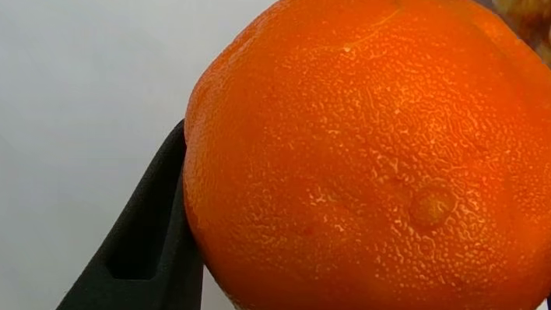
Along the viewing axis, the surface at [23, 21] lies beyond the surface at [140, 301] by 4.8 inches.
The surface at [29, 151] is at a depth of 7.5 inches.
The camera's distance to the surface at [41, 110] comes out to 7.7 inches.
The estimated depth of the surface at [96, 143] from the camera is 7.8 inches.
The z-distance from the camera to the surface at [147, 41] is 8.4 inches.
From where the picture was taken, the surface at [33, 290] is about 7.1 inches away.
